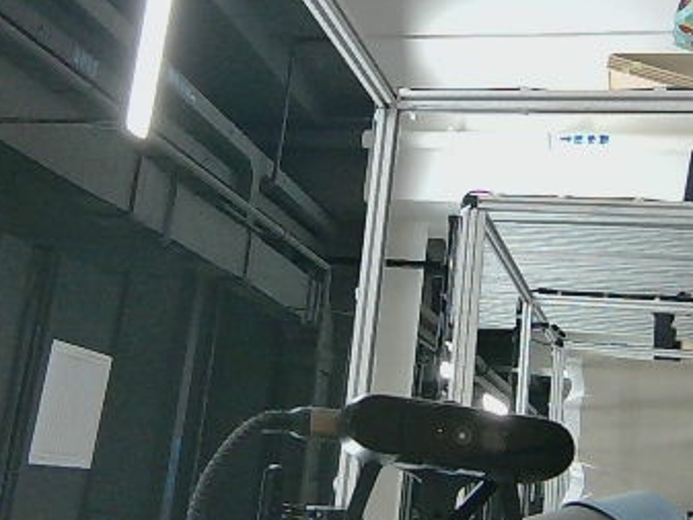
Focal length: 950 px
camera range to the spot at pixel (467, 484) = 38.7 centimetres.
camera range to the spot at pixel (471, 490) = 39.2 centimetres.
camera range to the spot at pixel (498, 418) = 38.4 centimetres.
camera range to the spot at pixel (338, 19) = 120.6 centimetres.
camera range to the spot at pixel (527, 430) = 38.3 centimetres.
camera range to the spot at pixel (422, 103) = 148.1 centimetres.
